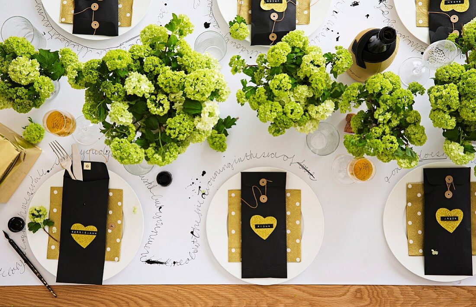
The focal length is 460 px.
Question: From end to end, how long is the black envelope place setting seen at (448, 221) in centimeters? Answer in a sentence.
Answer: The span of the black envelope place setting seen at (448, 221) along its longest direction is 23 cm.

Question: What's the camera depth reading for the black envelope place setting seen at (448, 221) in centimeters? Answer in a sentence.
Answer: The image puts the black envelope place setting seen at (448, 221) at a depth of 101 cm.

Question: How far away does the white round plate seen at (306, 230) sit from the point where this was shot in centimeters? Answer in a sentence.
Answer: The camera is separated from the white round plate seen at (306, 230) by 103 cm.

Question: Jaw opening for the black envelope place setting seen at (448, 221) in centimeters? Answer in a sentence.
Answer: The estimated width of the black envelope place setting seen at (448, 221) is 10 cm.

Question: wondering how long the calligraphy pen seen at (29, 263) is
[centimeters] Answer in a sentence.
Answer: The maximum extent of the calligraphy pen seen at (29, 263) is roughly 19 cm.

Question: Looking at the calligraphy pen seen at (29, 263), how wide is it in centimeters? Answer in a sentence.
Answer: The calligraphy pen seen at (29, 263) is approximately 1 cm in width.

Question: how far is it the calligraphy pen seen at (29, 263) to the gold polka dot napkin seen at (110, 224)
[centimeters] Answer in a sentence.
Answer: The calligraphy pen seen at (29, 263) and the gold polka dot napkin seen at (110, 224) are 21 cm apart.

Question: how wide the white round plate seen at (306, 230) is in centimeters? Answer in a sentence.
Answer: Width-wise, the white round plate seen at (306, 230) comes in at 26 cm.

